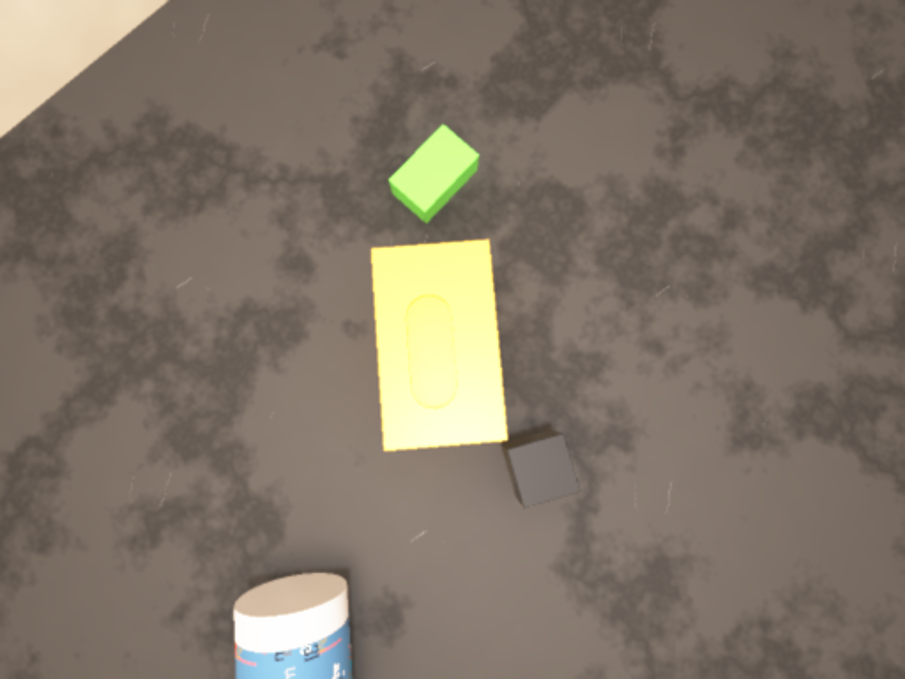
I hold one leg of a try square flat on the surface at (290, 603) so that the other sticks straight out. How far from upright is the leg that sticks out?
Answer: 90 deg
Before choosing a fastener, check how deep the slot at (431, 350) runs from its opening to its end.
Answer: 0.5 cm
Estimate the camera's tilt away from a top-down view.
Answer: 7 deg
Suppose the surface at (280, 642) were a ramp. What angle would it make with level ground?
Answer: 5 deg
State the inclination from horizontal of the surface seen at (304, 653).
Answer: 28 deg
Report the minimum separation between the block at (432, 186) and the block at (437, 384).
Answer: 3.0 cm
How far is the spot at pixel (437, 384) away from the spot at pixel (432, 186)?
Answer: 12.2 cm
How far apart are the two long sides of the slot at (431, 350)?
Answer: 2.4 cm
